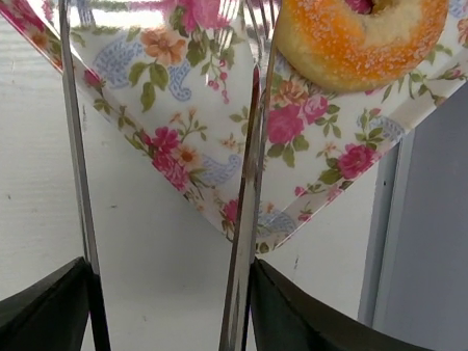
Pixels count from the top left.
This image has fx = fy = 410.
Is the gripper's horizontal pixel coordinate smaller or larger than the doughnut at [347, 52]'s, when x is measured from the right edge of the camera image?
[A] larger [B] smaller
[A]
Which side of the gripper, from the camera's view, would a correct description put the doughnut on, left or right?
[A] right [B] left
[A]
